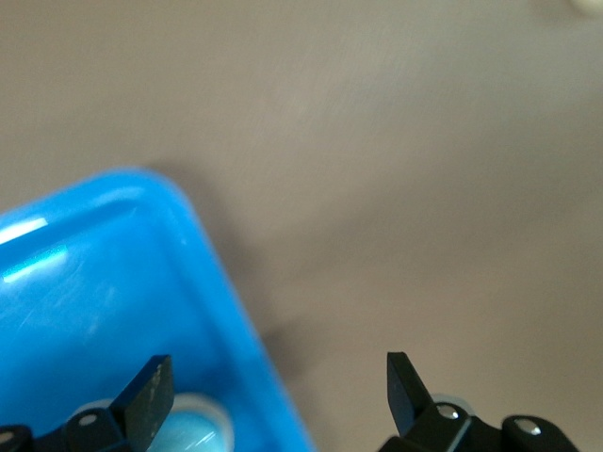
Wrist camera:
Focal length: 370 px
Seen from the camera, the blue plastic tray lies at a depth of twenty-three centimetres.
